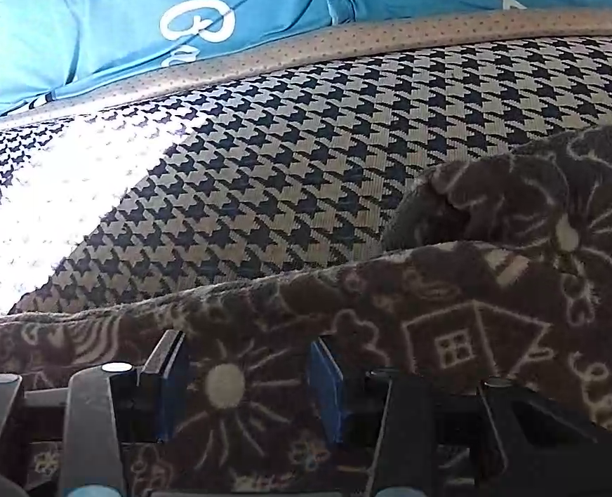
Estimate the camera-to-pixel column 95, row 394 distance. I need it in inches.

3.1 inches

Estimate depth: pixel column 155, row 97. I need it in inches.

18.0 inches

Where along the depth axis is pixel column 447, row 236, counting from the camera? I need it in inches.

7.1 inches

